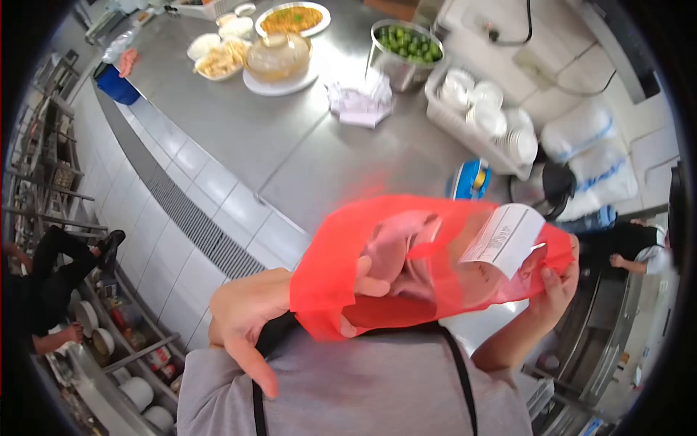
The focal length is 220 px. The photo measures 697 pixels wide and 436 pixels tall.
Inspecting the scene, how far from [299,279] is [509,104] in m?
0.63

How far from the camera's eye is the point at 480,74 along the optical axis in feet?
1.31

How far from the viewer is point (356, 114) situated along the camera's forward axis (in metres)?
0.43

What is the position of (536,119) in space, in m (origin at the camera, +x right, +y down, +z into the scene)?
(0.505, -0.256, 0.378)

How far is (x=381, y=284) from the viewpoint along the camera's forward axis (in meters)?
0.15

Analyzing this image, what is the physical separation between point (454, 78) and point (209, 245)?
1401 millimetres

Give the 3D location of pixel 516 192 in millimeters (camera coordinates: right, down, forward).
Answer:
(428, -61, 433)

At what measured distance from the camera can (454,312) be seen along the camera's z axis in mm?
205

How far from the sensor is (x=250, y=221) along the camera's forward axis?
3.973ft

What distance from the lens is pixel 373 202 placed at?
305 mm

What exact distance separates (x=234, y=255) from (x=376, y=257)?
1.09 meters

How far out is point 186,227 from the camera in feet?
3.79

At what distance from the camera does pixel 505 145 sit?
370 mm

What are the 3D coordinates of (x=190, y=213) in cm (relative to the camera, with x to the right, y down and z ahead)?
(-96.1, -2.3, 116.6)

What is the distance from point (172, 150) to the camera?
117.4 cm
